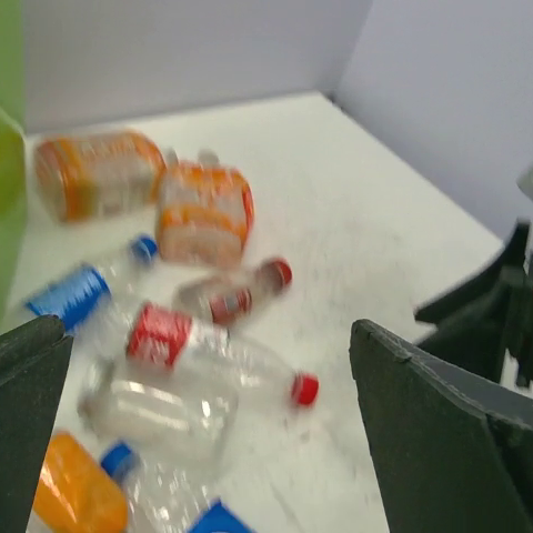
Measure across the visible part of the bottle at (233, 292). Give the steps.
True size ≈ 4.7 cm
Opposite edges: (228, 274), (241, 316)
Size in the image = √((241 - 228)² + (316 - 274)²) = 44 px
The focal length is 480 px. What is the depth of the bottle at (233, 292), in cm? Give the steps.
Depth = focal length · true size / size in the image = 480 · 4.7 / 44 = 51.3 cm
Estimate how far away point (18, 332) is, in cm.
12.2
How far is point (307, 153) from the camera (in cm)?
81.0
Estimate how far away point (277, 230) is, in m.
0.663
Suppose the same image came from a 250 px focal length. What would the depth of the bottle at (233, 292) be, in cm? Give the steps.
Depth = focal length · true size / size in the image = 250 · 4.7 / 44 = 26.7 cm
